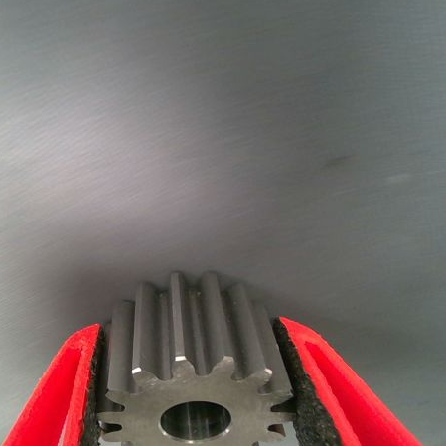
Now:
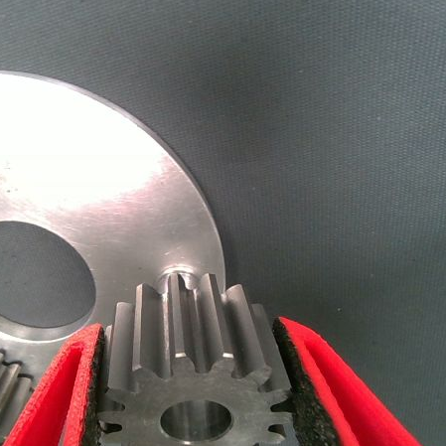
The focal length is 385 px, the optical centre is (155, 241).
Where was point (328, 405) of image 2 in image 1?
on the gripper
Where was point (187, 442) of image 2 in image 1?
moved
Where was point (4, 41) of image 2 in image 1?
out of view
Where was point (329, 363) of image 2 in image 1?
on the gripper
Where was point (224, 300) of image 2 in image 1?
on the gripper
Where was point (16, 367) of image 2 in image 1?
out of view
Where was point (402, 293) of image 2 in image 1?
[79, 313]
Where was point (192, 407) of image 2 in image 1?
moved
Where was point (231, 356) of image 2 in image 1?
on the gripper
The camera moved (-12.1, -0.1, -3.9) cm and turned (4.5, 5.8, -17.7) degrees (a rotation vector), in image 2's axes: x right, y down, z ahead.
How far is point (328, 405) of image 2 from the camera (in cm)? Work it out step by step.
In image 1: it moves with the camera, so can't triangulate
Depth by eye ≈ 6.6 cm
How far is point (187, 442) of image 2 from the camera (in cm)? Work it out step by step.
In image 1: it moved, so can't triangulate
Depth by eye ≈ 8.6 cm
